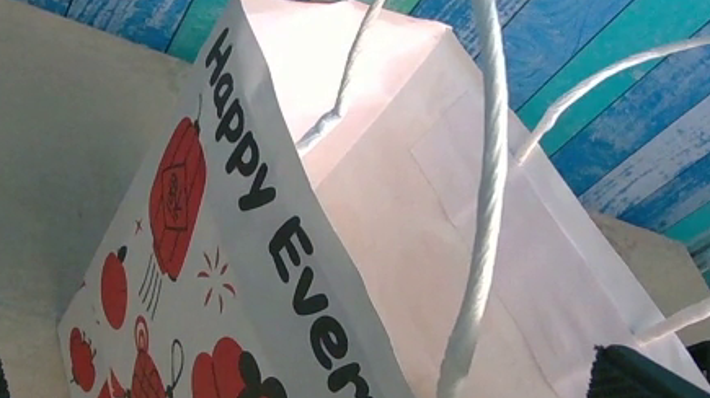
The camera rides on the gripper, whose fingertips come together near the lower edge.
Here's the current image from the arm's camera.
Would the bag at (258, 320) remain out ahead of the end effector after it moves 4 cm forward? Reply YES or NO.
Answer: YES
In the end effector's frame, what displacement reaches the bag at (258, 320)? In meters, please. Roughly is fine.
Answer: left 0.01 m, down 0.05 m, forward 0.08 m
